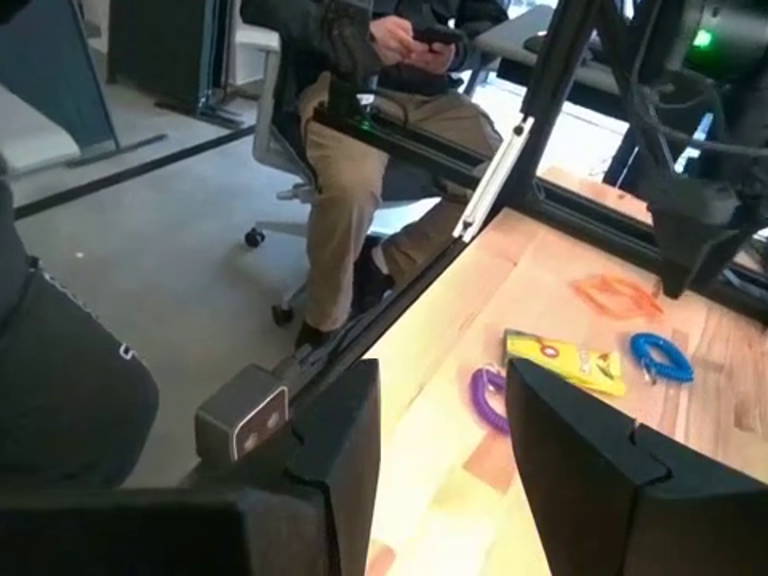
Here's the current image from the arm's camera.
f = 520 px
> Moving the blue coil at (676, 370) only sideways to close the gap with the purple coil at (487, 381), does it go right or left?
Left
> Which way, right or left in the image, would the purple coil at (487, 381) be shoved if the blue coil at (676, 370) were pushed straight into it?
Left
